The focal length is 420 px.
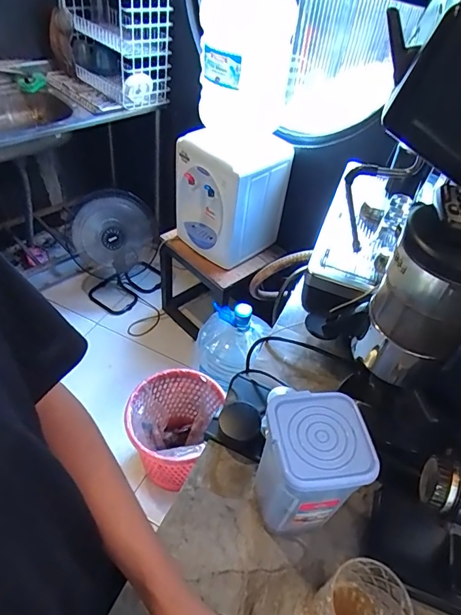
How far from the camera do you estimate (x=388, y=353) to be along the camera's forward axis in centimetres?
57.5

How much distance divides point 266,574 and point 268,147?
4.138 ft

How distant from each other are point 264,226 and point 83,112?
0.829 metres

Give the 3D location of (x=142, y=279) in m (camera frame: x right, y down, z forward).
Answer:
(-0.455, -0.146, 2.175)

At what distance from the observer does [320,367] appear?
0.755m

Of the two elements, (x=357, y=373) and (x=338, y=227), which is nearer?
(x=357, y=373)

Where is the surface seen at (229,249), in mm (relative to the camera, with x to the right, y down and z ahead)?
(-4, -211, 1545)

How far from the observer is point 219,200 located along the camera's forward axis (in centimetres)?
142.4

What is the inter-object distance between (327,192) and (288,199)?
217 mm

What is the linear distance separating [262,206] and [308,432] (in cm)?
119.1

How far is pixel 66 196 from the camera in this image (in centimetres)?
221.9

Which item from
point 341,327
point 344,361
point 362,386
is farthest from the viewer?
point 344,361

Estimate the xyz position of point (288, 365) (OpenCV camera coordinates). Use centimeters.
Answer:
(10.4, 10.2, 75.0)

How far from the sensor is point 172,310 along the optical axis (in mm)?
2019

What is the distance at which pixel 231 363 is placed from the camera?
1.433 meters

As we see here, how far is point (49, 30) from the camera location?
165.5 centimetres

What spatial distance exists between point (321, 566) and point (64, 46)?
6.392 feet

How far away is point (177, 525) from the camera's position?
547mm

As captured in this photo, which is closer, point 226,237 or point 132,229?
point 226,237

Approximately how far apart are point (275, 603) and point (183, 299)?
5.246 feet

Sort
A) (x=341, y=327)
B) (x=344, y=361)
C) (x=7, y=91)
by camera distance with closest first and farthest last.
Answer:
(x=341, y=327) → (x=344, y=361) → (x=7, y=91)

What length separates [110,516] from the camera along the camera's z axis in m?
0.420

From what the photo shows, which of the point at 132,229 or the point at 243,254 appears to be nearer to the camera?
the point at 243,254
